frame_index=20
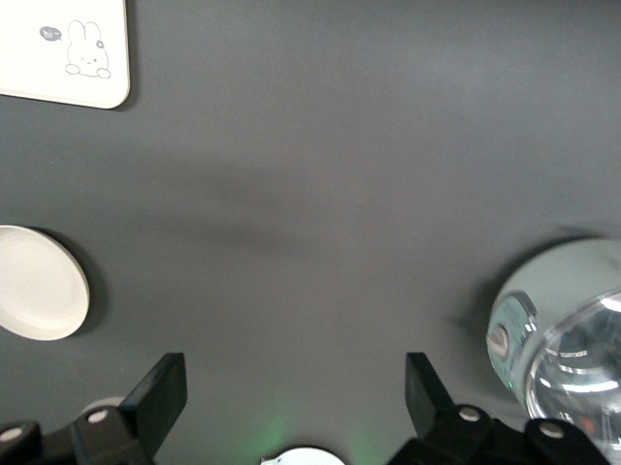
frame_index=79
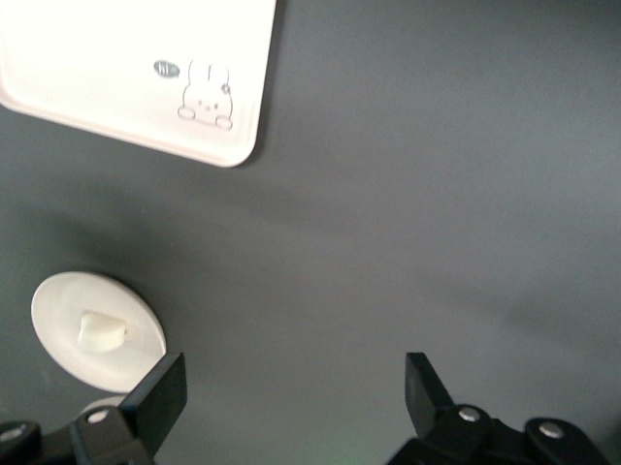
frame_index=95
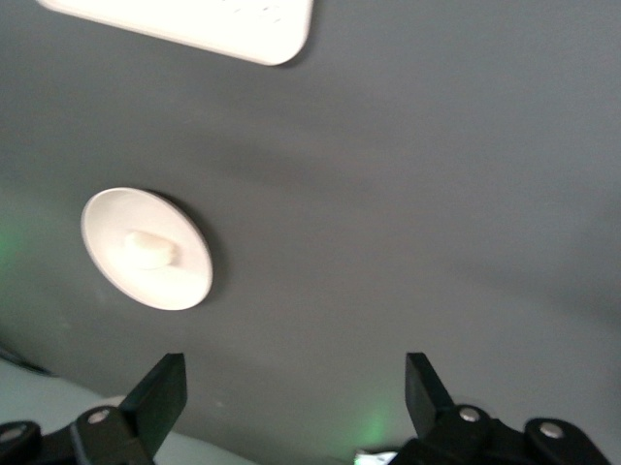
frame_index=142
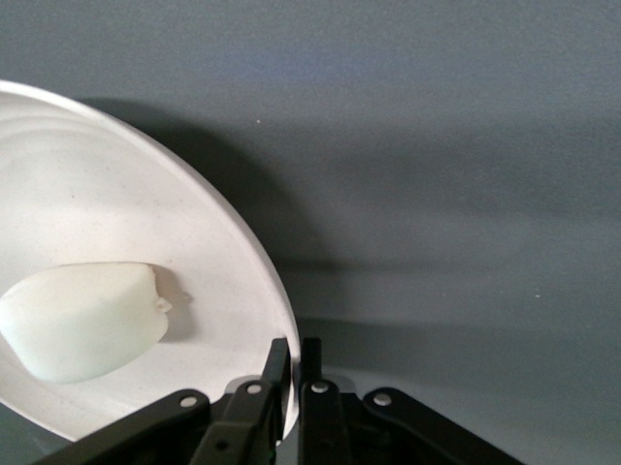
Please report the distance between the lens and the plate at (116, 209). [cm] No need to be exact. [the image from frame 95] Looks like 51 centimetres.
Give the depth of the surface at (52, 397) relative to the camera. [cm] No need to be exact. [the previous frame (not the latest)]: Its depth is about 81 centimetres.
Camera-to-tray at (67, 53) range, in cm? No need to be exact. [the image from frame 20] 46 centimetres.
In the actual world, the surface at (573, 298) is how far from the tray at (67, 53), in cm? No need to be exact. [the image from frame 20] Roughly 66 centimetres.
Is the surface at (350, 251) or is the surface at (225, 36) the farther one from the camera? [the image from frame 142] It would be the surface at (350, 251).
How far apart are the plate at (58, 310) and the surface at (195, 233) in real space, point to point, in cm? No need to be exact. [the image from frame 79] Roughly 26 centimetres.
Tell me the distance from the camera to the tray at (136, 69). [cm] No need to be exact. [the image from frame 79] I'd say 38 centimetres.
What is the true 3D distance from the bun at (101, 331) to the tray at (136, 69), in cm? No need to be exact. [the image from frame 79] Best guess: 34 centimetres.
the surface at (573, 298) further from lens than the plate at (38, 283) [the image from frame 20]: no
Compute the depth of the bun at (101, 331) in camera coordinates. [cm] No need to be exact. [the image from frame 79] The bun at (101, 331) sits about 50 centimetres away.
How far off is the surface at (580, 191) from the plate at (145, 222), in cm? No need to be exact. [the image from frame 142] Around 16 centimetres.
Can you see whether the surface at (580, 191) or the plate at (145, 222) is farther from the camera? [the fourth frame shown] The plate at (145, 222) lies farther out.
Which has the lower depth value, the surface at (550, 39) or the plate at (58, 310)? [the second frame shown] Going with the surface at (550, 39).
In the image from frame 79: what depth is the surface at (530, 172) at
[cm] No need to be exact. Maybe 35 centimetres.
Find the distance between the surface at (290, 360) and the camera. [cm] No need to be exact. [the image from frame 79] Its depth is about 50 centimetres.
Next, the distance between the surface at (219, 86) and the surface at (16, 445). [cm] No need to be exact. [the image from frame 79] About 34 centimetres.
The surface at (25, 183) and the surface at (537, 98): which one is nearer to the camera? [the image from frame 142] The surface at (537, 98), by the look of it.
